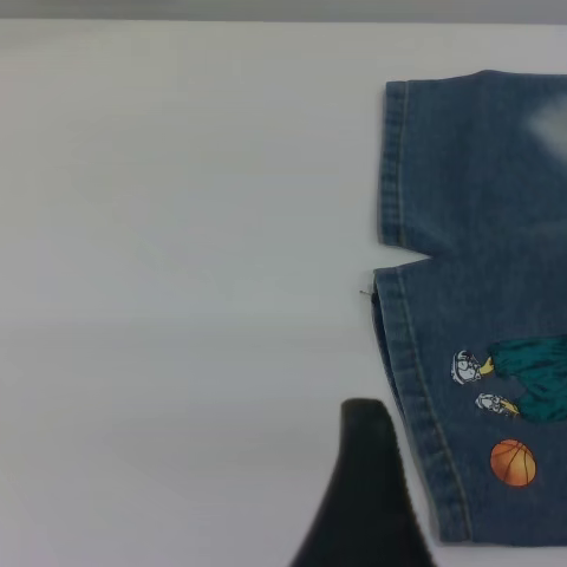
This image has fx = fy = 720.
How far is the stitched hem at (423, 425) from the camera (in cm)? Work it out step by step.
True span: about 19.2 cm
Opposite edges: (379, 271), (457, 541)
Span in the image = sqrt((457 - 379)^2 + (541 - 271)^2) = 281 px
Depth = focal length * true span / span in the image = 720 * 19.2 / 281 = 49.2 cm
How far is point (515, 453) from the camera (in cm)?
43.9
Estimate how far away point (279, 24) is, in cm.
71.0
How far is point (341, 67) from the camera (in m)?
0.672
